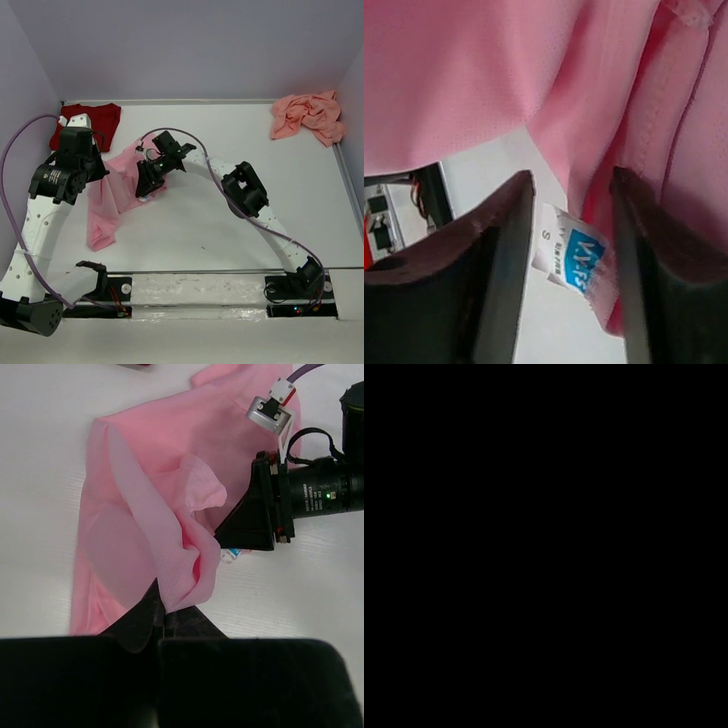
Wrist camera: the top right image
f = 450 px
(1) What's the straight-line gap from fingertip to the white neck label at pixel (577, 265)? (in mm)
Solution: Right now, the white neck label at pixel (577, 265) is 28 mm from the gripper tips.
